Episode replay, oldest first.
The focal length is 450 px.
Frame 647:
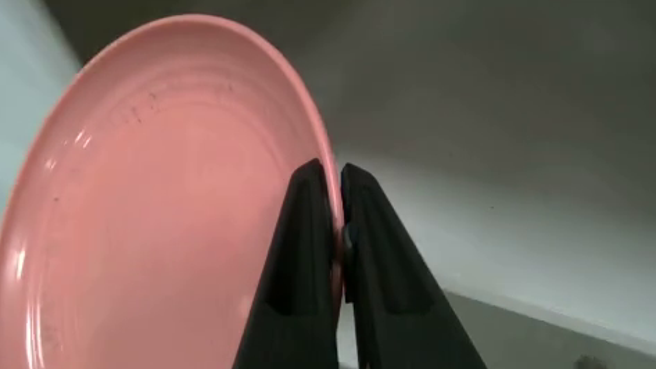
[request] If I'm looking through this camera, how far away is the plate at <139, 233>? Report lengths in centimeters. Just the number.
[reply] 17.6
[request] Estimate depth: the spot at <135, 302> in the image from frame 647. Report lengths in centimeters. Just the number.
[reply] 17.1
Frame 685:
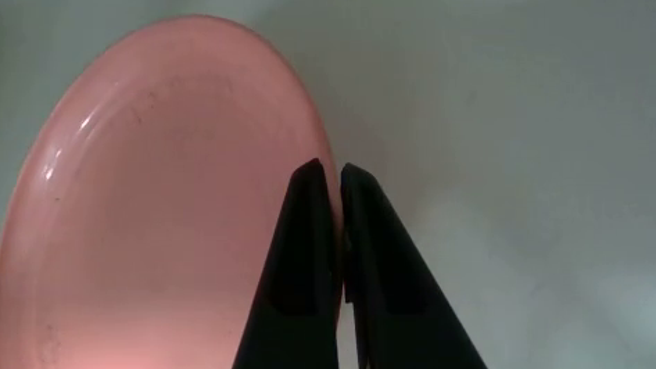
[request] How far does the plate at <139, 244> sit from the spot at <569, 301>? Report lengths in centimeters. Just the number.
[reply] 15.6
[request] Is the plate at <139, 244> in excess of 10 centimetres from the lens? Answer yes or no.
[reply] Yes.
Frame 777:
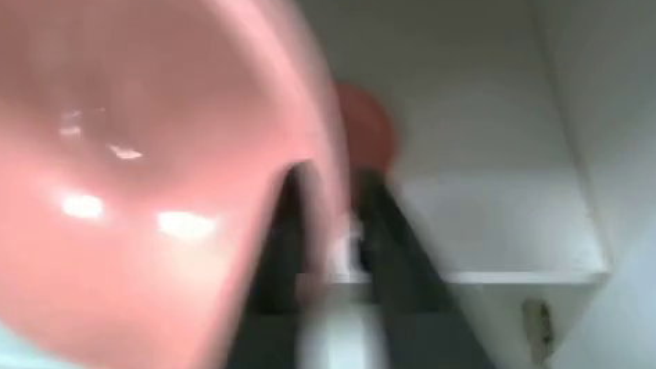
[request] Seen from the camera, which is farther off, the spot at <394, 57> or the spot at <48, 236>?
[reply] spot at <394, 57>
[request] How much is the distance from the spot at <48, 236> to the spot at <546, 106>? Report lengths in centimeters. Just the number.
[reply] 36.6
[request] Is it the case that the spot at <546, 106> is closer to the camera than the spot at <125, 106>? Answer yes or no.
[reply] No.
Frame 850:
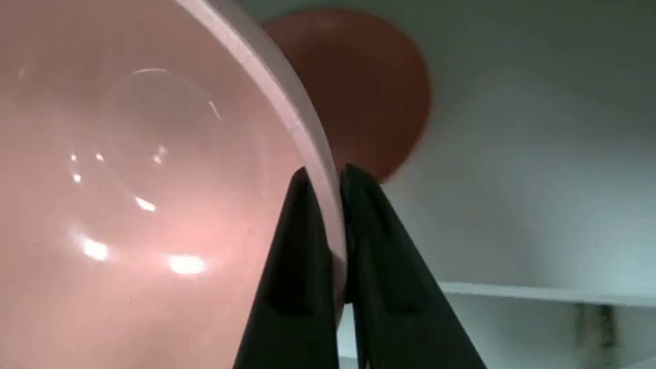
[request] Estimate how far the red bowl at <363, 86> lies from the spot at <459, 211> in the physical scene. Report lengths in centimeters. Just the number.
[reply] 10.4
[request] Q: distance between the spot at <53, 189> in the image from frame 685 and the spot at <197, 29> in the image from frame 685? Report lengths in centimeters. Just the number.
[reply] 10.4
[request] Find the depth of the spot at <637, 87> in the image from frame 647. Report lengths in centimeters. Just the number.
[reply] 35.4
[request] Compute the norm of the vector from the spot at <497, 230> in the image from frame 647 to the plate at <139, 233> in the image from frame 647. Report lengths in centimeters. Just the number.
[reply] 23.9
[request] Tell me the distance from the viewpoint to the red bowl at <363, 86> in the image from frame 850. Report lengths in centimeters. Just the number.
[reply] 30.5
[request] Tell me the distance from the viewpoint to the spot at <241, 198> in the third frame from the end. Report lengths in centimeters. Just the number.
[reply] 15.7
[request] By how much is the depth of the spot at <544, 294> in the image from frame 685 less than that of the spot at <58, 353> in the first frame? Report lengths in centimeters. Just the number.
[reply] 3.4
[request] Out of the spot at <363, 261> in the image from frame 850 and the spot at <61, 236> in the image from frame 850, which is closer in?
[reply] spot at <363, 261> in the image from frame 850
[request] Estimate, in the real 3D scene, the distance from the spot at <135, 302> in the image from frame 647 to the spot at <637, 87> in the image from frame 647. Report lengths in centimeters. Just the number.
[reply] 37.8
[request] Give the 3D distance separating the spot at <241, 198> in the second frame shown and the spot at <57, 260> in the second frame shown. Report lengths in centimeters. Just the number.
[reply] 10.1
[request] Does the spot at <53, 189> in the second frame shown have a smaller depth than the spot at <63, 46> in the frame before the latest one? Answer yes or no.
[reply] No.
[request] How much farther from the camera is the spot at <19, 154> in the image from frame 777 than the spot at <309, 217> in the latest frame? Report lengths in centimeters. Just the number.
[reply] 5.4
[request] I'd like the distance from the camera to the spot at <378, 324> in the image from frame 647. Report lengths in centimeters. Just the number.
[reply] 8.1
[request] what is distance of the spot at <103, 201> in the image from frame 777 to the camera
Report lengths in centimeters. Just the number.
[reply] 16.4
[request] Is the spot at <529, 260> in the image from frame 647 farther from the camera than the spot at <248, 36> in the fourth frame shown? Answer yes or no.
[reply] Yes.
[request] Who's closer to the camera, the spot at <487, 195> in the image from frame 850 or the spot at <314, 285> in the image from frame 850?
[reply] spot at <314, 285> in the image from frame 850
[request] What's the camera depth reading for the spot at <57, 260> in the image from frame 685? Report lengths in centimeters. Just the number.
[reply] 19.3
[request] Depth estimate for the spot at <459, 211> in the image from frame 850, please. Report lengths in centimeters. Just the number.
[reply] 26.3
